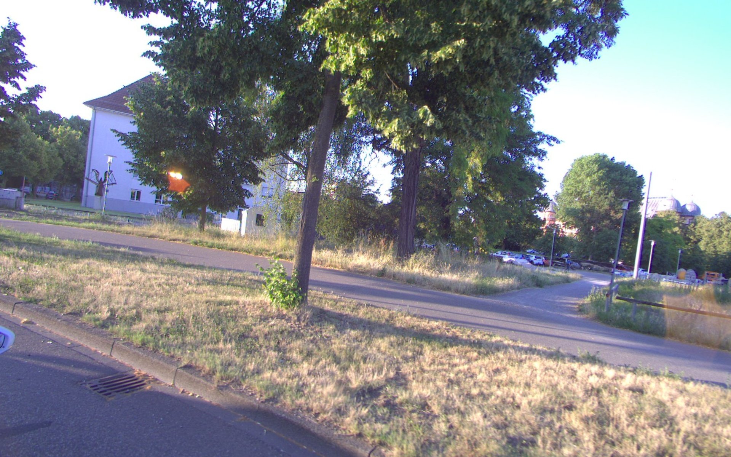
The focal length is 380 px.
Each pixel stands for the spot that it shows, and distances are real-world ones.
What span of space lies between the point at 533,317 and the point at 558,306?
11.3ft

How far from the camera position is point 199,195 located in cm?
1632

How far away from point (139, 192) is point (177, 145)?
36276 millimetres

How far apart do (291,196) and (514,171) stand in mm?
12673

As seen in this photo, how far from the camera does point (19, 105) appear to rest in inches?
369

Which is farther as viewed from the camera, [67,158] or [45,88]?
[67,158]

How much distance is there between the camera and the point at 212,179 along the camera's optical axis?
16897mm

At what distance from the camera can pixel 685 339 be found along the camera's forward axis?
8455 millimetres

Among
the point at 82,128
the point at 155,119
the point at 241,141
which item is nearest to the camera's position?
the point at 155,119

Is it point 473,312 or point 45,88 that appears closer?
point 473,312

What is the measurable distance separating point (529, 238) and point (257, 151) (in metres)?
58.1

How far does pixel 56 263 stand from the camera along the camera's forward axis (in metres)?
7.83

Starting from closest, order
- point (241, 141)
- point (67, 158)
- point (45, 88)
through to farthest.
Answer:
point (45, 88)
point (241, 141)
point (67, 158)

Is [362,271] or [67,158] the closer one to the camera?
[362,271]

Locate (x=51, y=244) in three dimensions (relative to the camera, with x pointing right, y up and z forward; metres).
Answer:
(-8.79, -0.15, 10.45)

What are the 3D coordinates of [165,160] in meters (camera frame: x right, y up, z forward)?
(-8.03, 3.01, 14.99)

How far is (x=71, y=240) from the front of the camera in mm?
11980

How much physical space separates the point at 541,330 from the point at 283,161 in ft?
60.2

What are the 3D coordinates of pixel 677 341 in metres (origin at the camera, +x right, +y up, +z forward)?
(6.96, -2.21, 8.45)

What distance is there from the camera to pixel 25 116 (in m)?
9.93

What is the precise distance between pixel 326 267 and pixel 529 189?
1354 cm

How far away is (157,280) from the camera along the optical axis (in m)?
7.08

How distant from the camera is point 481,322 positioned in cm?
770
